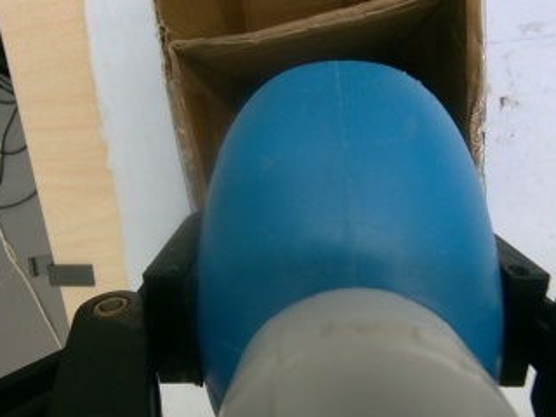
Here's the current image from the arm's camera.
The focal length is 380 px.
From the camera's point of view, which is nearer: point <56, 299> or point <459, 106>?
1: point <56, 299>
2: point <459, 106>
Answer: 2
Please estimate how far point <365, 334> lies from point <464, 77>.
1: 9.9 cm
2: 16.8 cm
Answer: 1
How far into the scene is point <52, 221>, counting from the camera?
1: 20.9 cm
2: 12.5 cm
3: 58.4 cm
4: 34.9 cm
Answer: 4
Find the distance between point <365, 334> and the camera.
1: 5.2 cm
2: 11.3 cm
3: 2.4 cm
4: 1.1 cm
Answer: 1
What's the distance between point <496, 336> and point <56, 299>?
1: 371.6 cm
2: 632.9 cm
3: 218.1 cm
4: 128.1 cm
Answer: 4
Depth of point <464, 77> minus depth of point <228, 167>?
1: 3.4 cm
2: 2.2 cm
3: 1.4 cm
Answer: 1
